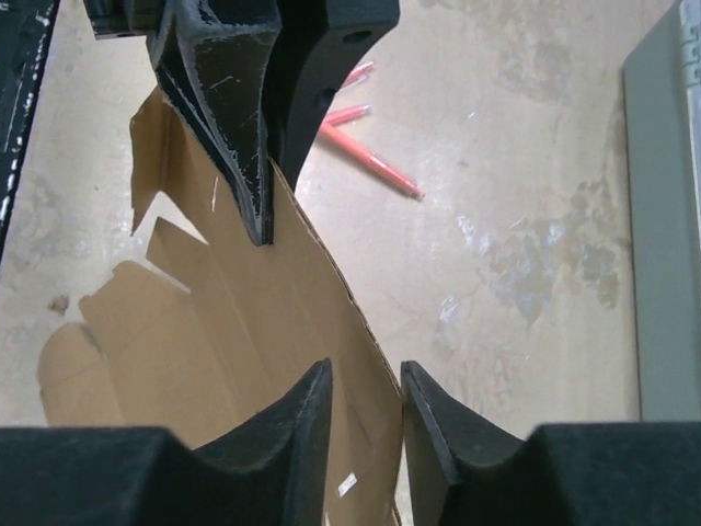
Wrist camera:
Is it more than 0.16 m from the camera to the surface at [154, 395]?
Yep
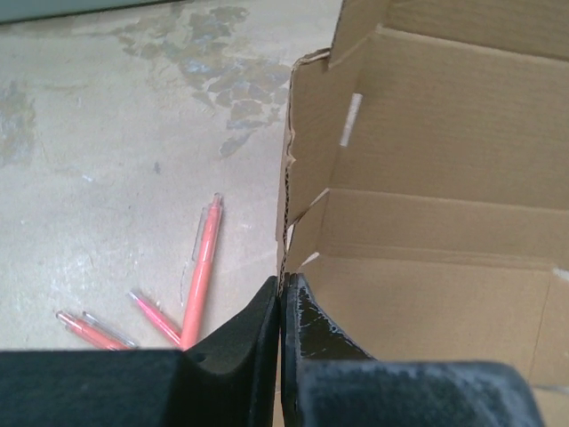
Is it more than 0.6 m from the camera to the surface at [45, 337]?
Nope
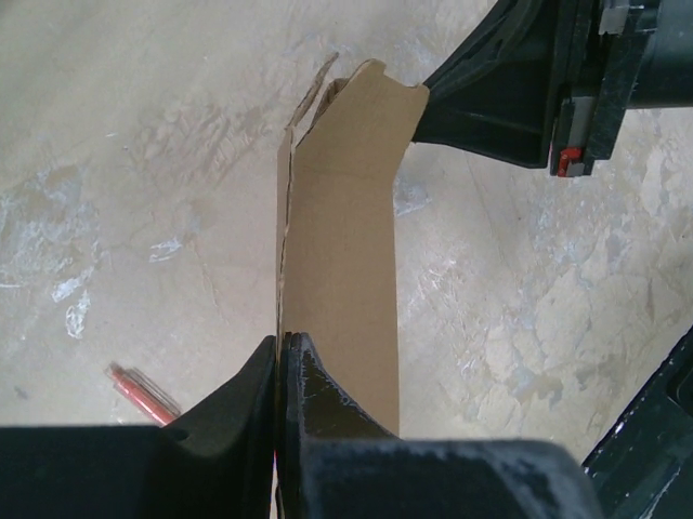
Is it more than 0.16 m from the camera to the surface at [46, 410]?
Yep
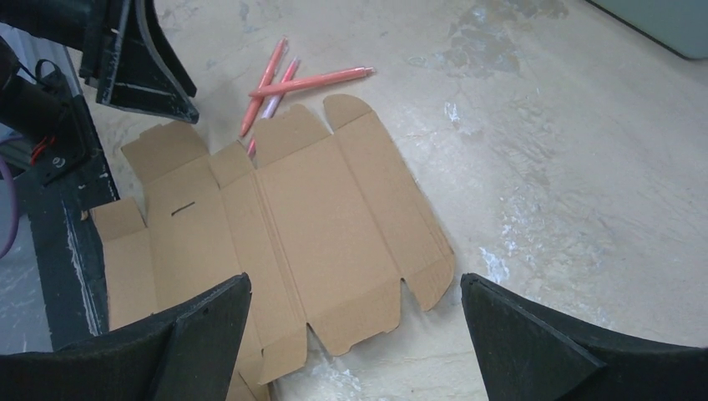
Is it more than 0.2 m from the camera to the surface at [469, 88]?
Yep
